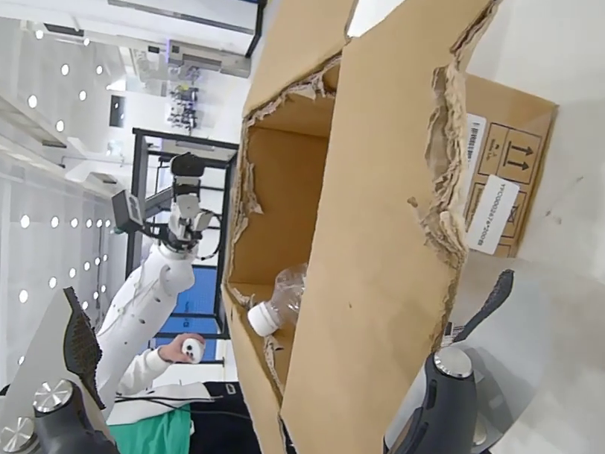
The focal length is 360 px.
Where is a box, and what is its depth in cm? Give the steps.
Location: (507, 124)
Edges: (475, 249), (513, 88)
Apparent size = √((513 − 475)² + (249 − 88)²) = 165 px
Real size ≈ 11.3 cm
Depth = focal length × real size ÷ apparent size = 360 × 11.3 ÷ 165 = 24.7 cm
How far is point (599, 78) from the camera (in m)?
0.209
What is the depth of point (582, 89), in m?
0.219
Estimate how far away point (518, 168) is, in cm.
24.4
